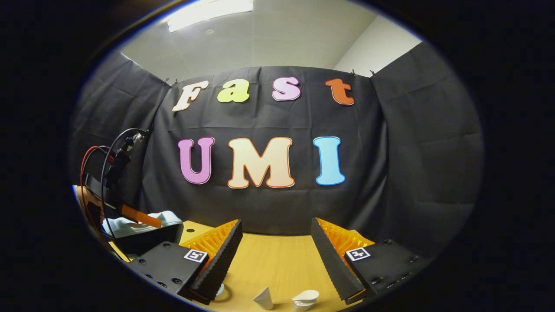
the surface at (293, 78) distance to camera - 85.7cm
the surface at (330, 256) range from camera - 7.6cm
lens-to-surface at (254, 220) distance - 73.3cm
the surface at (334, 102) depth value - 82.1cm
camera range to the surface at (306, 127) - 80.6cm
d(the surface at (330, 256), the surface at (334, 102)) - 97.8cm
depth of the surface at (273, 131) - 79.9cm
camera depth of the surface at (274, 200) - 73.9cm
